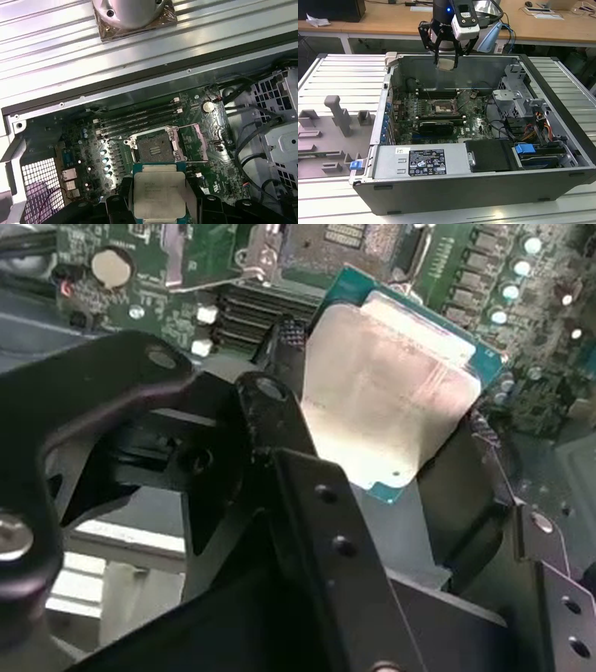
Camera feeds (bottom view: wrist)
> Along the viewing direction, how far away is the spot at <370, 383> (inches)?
5.6
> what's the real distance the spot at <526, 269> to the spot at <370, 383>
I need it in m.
0.199
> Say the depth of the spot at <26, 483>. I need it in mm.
69
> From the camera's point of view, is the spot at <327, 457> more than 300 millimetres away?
No
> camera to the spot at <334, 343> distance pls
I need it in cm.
13.7
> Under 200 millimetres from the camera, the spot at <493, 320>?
No
